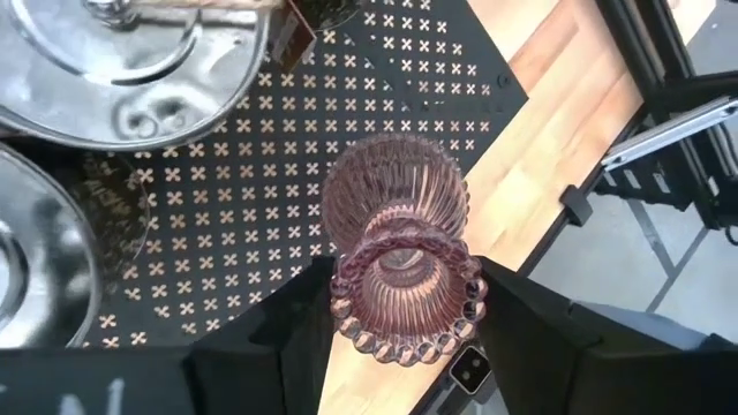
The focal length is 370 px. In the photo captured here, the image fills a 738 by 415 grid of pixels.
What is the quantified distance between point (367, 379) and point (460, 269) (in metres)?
0.353

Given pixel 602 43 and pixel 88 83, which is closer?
pixel 88 83

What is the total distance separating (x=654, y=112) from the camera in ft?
1.661

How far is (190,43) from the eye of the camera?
9.7cm

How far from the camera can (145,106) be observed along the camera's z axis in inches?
3.75

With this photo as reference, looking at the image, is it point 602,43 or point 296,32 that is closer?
point 296,32

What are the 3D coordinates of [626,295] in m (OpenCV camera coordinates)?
(1.285, 0.426, 1.866)

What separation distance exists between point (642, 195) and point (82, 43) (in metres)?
0.732

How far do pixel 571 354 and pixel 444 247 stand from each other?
0.038 metres

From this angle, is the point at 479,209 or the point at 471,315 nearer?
the point at 471,315

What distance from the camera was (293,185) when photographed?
200 mm

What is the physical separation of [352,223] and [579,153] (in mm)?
437

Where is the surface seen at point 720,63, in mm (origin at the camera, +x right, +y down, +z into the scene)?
(513, -217, 545)

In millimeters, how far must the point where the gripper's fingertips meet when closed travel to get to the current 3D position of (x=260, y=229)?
111

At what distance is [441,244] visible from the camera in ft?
0.306

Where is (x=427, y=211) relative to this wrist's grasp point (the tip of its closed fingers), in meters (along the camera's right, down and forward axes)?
(0.008, -0.019, 0.014)

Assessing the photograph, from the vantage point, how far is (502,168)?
42.6 cm

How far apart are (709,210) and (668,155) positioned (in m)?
0.141

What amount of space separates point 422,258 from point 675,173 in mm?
617

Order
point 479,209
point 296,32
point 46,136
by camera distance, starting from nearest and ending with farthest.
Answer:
point 46,136 < point 296,32 < point 479,209

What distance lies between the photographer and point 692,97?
46.0cm

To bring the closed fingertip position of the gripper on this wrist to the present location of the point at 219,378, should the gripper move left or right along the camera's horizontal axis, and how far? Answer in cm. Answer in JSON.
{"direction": "left", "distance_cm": 2.6}

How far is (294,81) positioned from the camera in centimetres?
19.1

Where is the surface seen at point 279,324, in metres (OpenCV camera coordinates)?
(-0.016, 0.020, 0.066)

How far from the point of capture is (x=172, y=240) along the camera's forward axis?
181 mm

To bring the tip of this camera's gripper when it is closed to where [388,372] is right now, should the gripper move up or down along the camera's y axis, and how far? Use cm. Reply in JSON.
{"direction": "down", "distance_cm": 16.0}

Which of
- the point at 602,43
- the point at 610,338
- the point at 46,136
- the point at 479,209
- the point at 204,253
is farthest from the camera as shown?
the point at 602,43
